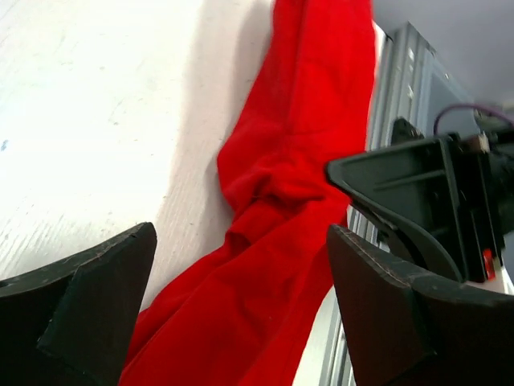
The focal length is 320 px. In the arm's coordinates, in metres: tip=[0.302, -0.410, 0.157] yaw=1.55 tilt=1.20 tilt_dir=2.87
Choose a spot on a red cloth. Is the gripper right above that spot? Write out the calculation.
Red cloth: pixel (230, 323)
Where the gripper would land: (158, 249)
Offset right in the picture ≈ 0.016 m
Offset up in the picture ≈ -0.047 m
Picture right, in the arm's axes = (cos(yaw), sin(yaw)) = (cos(1.55), sin(1.55)) = (0.021, 1.000)
Picture up, in the arm's axes = (-sin(yaw), cos(yaw)) = (-1.000, 0.021)
Move = offset right * picture right + offset up * picture up = 0.016 * (0.021, 1.000) + (-0.047) * (-1.000, 0.021) = (0.047, 0.015) m
Target = tip + move = (0.302, -0.410) + (0.047, 0.015) = (0.349, -0.395) m
Length of the move = sqrt(0.047^2 + 0.015^2) = 0.049 m
Lined up (within 0.02 m)? 0.049 >= 0.02, so no
